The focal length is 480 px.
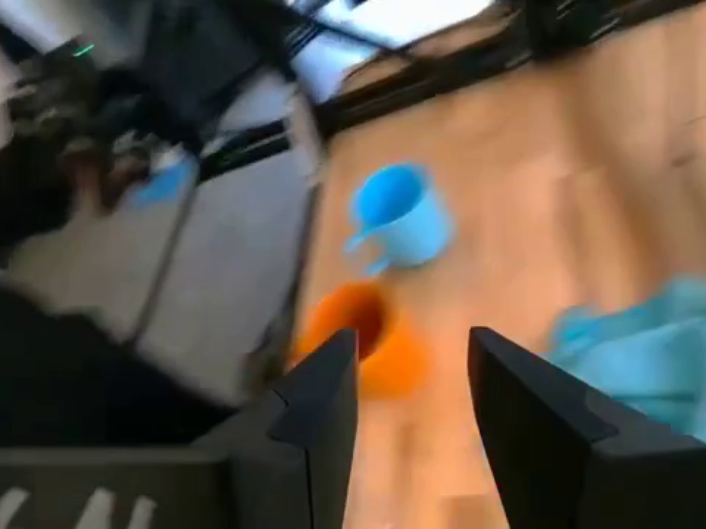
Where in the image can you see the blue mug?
[397,209]

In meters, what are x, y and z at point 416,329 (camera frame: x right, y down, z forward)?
(0.068, 0.069, 0.505)

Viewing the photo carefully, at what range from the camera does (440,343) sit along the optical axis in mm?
482

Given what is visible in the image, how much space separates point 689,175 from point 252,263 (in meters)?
1.819

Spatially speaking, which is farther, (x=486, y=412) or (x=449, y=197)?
(x=449, y=197)

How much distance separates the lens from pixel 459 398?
439mm

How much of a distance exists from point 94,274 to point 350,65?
241.0 cm

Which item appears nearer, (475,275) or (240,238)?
(475,275)

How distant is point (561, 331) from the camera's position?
1.399 ft

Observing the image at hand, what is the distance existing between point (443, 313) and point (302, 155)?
14.58 inches

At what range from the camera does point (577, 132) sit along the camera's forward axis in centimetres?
55.0

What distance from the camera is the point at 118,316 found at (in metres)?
2.375

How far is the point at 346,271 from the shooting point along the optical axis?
0.603m

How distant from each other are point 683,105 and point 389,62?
45.6cm

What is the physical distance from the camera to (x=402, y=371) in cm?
43.3

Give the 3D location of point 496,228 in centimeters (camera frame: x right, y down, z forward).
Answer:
(16.1, -4.0, 52.9)

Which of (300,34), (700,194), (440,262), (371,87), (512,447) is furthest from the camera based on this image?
(371,87)

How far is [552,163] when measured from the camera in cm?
54.3
